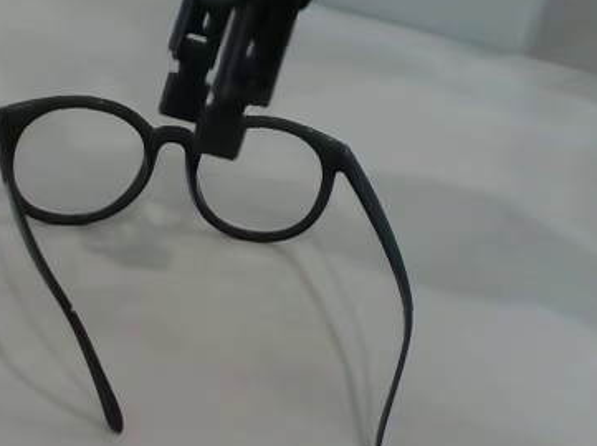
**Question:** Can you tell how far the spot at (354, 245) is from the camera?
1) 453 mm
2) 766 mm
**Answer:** 1

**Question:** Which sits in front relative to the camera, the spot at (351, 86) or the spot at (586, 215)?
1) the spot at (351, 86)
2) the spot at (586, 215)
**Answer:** 2

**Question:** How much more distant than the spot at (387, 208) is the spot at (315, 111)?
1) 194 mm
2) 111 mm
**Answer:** 2

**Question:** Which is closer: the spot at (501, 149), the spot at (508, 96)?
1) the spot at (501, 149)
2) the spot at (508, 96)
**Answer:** 1

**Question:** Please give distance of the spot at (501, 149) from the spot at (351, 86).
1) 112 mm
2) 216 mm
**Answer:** 1

